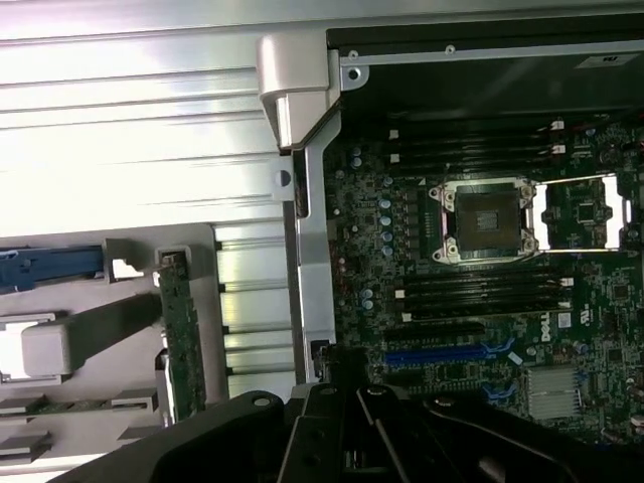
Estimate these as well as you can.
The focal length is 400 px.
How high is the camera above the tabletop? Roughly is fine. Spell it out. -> Fourteen inches.
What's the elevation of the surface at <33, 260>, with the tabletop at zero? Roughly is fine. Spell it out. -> Five inches.
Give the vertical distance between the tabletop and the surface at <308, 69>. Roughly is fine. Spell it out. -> Seven inches.
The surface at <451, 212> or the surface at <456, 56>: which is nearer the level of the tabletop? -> The surface at <451, 212>.
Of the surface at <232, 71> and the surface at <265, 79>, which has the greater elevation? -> The surface at <265, 79>.
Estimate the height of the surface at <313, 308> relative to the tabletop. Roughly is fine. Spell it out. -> Seven inches.
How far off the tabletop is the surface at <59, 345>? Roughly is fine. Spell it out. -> Six inches.
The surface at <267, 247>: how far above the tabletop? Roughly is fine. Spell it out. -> Zero inches.
